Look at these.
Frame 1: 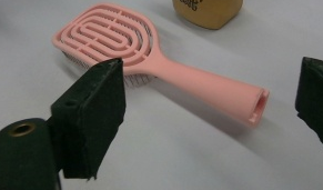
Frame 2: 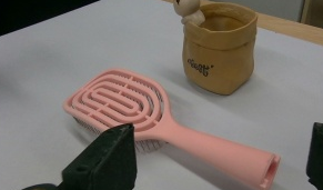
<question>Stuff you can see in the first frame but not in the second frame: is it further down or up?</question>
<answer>down</answer>
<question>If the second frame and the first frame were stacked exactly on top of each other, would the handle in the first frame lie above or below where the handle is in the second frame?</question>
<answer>above</answer>
